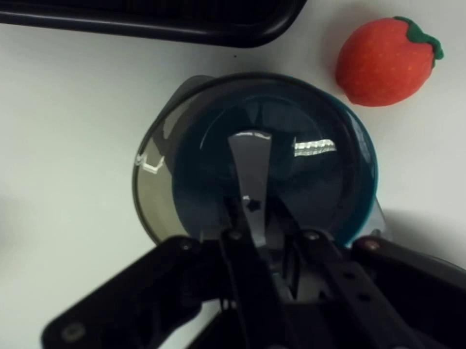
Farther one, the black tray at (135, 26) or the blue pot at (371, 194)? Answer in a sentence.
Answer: Between the blue pot at (371, 194) and the black tray at (135, 26), the one that lies farther from the camera is the black tray.
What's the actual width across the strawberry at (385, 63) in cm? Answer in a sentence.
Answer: The strawberry at (385, 63) measures 5.2 centimetres across.
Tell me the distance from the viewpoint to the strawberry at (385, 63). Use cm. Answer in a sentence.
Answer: Relative to the camera, the strawberry at (385, 63) sits at a depth of 20.6 centimetres.
